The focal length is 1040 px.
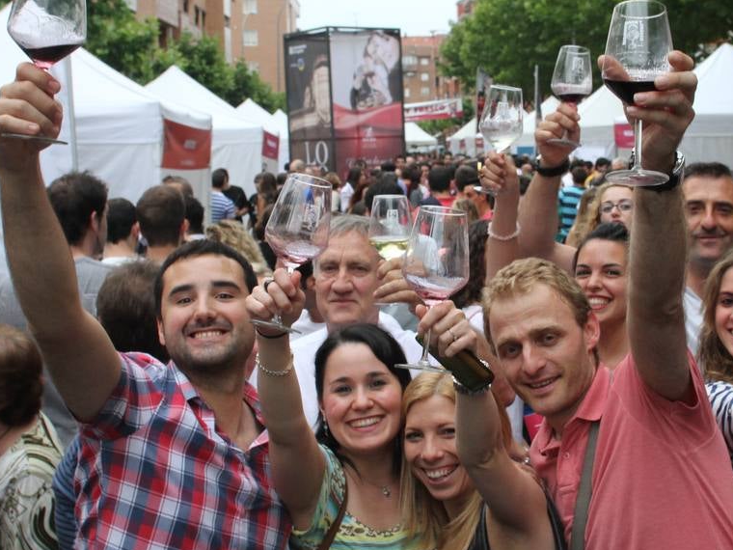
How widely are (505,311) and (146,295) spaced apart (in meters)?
1.67

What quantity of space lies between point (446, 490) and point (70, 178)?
340cm

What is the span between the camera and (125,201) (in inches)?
249

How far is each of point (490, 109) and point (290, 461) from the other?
186cm

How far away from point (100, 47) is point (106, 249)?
17.6 m

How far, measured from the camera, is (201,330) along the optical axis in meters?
2.90

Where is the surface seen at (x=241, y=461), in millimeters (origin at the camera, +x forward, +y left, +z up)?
(2803, 329, -495)

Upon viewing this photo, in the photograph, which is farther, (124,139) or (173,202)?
(124,139)

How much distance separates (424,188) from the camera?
23.2 m

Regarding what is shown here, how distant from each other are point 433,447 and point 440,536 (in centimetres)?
25

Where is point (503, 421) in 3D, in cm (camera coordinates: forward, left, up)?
(327, -44, -46)

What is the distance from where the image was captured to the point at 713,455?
233cm

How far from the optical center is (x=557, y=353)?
263 centimetres

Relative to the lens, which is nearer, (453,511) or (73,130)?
(453,511)

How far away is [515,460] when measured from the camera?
300 cm

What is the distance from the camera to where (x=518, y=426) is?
4172 millimetres

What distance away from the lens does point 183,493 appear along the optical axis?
2690mm

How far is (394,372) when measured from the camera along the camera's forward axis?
3.02 meters

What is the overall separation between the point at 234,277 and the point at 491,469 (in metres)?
0.99

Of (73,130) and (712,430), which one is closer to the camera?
(712,430)

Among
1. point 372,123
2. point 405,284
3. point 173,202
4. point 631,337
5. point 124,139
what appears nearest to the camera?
point 631,337

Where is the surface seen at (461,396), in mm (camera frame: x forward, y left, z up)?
(2362, -217, -276)

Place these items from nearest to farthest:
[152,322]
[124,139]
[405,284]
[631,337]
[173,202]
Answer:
[631,337]
[405,284]
[152,322]
[173,202]
[124,139]
